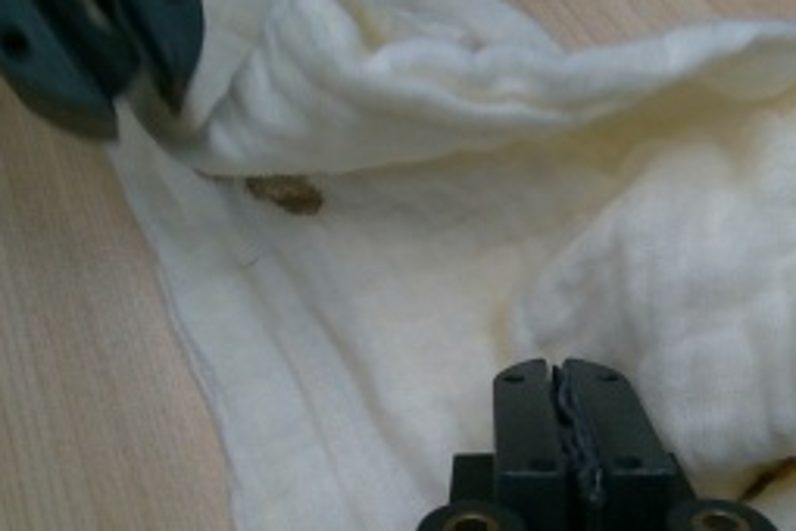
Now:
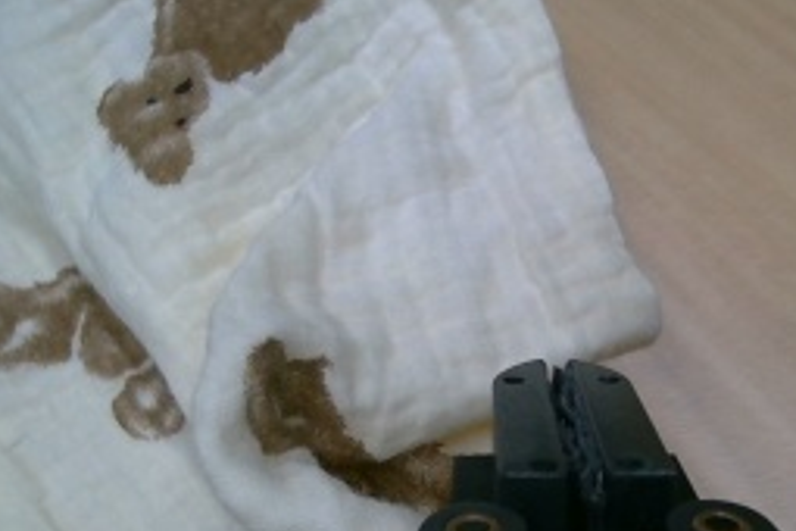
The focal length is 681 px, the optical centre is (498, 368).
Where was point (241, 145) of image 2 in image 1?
out of view
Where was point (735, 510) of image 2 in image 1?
on the gripper
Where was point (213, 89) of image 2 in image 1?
out of view
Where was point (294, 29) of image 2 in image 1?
out of view
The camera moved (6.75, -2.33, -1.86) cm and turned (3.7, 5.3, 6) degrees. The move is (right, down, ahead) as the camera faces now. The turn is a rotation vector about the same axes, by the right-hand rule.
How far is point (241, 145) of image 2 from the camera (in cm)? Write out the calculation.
Same point in image 1: out of view, so can't triangulate
Depth: about 14.4 cm
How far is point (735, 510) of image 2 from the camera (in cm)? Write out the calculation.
Same point in image 1: it moves with the camera, so can't triangulate
Depth: about 7.0 cm
